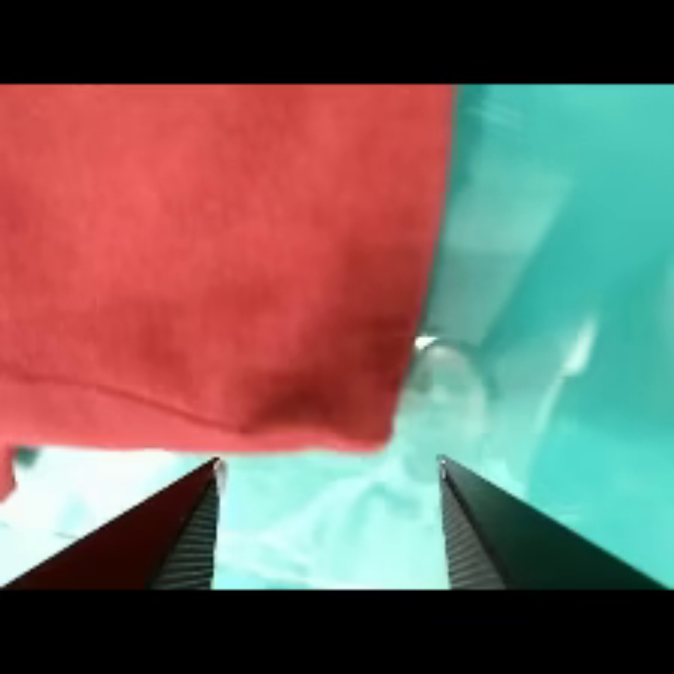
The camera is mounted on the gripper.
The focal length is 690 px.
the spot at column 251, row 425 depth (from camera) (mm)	165
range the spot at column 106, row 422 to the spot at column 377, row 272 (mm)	76
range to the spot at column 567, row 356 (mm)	152
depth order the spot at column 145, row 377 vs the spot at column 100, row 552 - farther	spot at column 145, row 377
